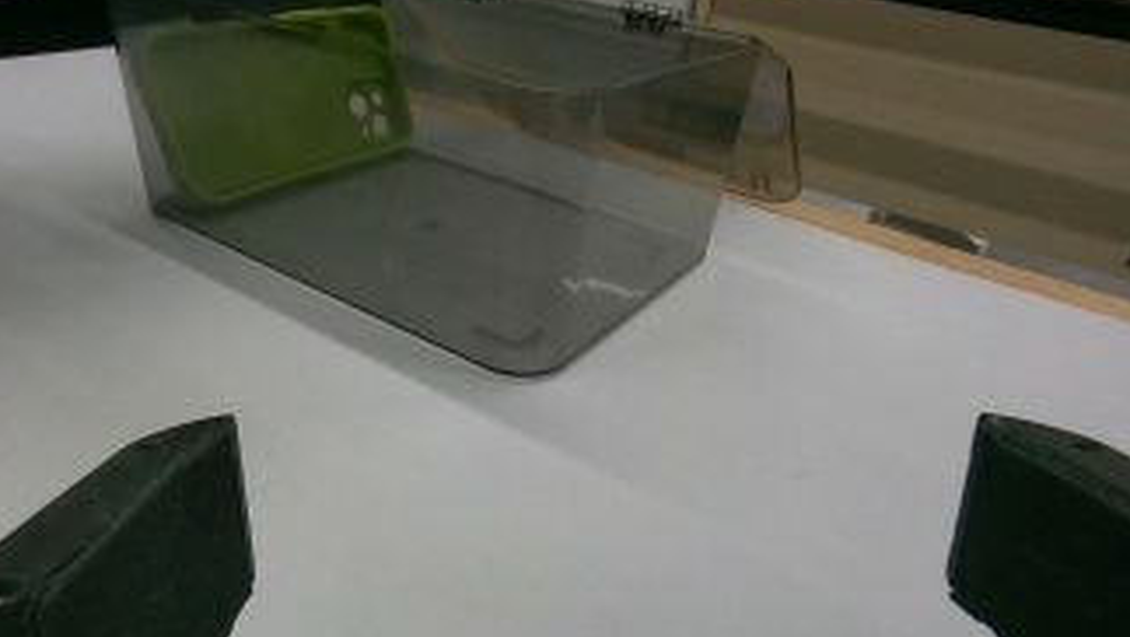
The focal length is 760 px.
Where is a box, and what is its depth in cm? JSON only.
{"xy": [449, 141], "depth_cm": 23.4}
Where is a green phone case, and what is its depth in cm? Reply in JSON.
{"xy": [274, 96], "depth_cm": 26.7}
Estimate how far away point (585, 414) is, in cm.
25.7
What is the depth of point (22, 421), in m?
0.224
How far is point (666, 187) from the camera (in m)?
0.286
